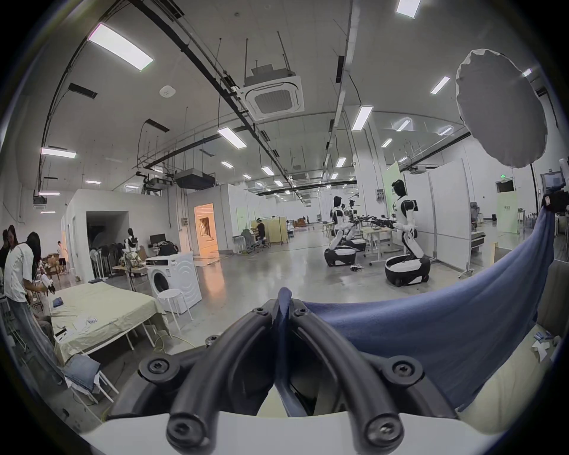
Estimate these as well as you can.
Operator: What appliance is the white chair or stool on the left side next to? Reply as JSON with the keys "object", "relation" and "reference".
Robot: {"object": "white chair", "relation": "next to", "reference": "washing machine"}
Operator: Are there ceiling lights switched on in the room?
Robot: Yes, several ceiling lights are on.
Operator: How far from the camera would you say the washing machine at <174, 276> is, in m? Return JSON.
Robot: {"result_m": 1.95}
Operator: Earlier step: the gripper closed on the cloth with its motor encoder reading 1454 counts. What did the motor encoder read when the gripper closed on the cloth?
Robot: The motor encoder read 1454 counts.
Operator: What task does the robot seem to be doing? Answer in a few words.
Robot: Handling a blue cloth
